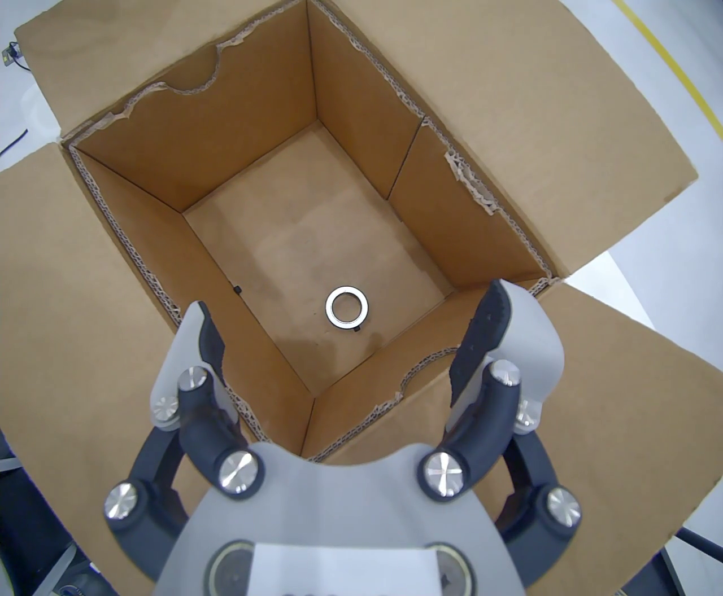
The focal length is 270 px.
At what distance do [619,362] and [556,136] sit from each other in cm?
14.9

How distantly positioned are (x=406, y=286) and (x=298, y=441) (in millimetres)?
206

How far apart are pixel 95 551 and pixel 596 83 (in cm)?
44.6

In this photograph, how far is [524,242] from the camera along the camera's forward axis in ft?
0.60

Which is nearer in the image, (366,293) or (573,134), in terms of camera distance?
(573,134)

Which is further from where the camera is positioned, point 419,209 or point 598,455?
point 419,209

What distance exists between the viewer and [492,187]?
182mm

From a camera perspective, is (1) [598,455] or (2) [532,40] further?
(2) [532,40]

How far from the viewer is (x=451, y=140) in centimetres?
18.7

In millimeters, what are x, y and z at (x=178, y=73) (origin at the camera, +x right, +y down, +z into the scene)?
(-135, -171, 200)

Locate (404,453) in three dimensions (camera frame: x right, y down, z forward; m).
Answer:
(0.013, 0.038, 0.061)

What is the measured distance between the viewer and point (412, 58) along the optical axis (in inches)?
7.28

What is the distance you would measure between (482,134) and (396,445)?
213mm

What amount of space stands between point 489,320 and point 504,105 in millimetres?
174

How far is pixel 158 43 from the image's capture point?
191 mm

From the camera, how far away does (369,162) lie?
31.1 centimetres

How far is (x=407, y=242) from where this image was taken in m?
0.34

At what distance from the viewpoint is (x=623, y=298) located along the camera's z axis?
349 millimetres

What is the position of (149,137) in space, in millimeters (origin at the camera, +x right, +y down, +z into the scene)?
(-176, -134, 228)

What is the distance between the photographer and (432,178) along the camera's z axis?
0.23 meters

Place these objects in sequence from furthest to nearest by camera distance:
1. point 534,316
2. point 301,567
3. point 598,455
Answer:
point 598,455, point 534,316, point 301,567

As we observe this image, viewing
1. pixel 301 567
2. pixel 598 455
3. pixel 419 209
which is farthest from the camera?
pixel 419 209

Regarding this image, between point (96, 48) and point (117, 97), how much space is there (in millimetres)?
49
